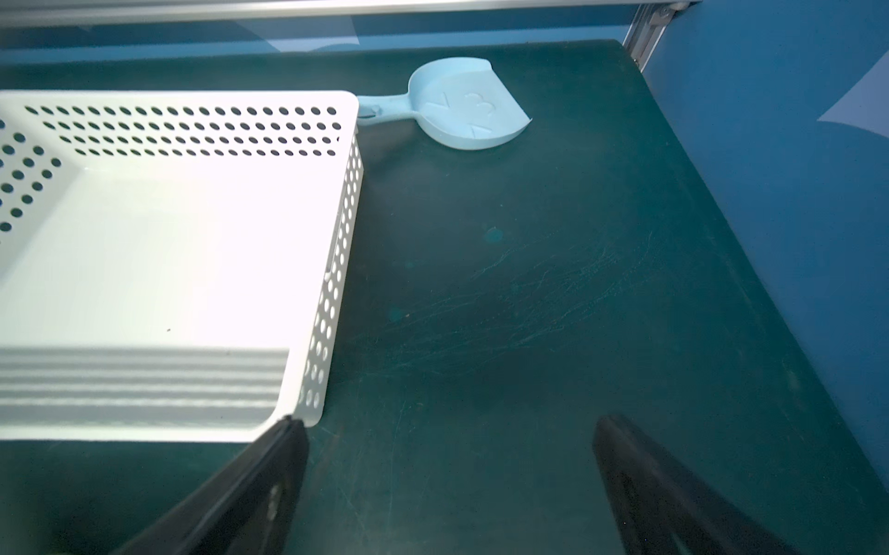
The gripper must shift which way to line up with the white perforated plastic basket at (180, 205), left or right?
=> left
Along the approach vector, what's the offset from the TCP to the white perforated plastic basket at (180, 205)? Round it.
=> 10 inches
